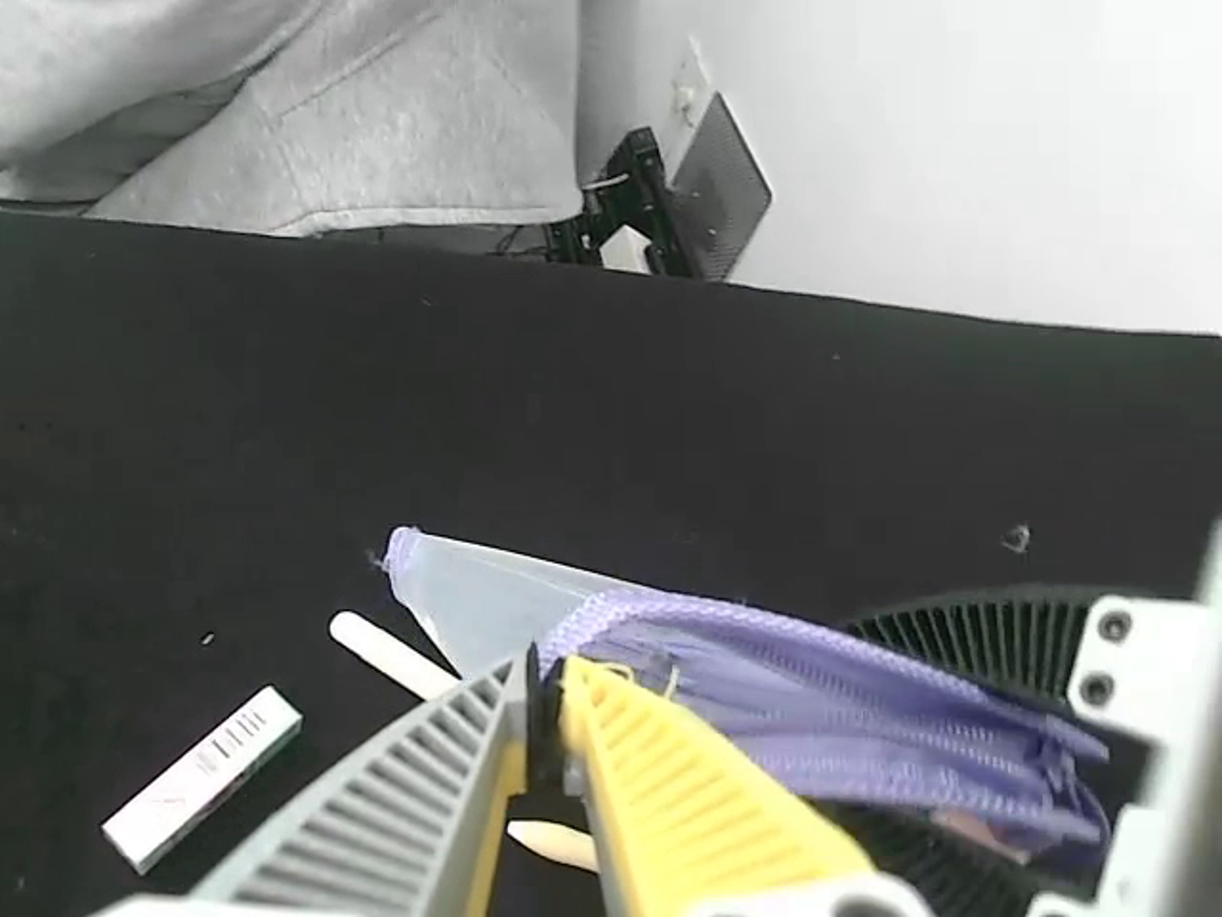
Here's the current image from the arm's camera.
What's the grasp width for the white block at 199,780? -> 0.019 m
